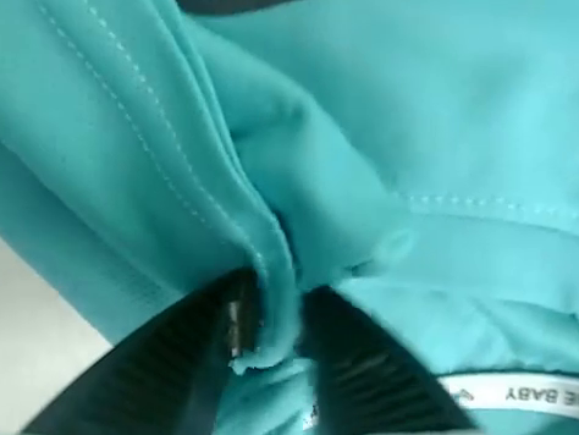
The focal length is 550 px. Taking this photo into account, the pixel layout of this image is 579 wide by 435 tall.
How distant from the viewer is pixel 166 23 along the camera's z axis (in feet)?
0.351

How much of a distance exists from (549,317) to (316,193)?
0.211ft

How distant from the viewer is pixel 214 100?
0.112 meters

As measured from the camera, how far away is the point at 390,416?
0.086m

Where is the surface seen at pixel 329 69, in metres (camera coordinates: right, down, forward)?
(0.008, -0.030, 0.112)

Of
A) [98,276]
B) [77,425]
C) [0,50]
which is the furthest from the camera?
[98,276]

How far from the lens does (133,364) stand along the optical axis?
9.7 cm

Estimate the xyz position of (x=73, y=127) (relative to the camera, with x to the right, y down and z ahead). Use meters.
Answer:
(-0.044, -0.018, 0.112)

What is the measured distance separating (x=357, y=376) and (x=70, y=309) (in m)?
0.073

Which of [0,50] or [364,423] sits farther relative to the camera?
[0,50]

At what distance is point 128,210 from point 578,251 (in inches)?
3.93

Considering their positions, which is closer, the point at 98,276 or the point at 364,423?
the point at 364,423

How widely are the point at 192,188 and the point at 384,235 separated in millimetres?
43

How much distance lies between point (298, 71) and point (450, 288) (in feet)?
0.196

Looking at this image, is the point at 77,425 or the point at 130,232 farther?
the point at 130,232

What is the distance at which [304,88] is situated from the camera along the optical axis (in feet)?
0.375

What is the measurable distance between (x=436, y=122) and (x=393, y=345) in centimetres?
4.6

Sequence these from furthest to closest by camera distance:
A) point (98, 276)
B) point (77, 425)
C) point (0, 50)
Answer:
point (98, 276)
point (0, 50)
point (77, 425)

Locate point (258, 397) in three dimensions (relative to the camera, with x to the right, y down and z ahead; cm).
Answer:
(-0.8, 4.5, 13.8)

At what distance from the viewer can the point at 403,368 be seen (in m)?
0.096

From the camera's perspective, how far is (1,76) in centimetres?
10.7

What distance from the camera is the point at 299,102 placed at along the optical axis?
4.43 inches

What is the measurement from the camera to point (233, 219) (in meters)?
0.121
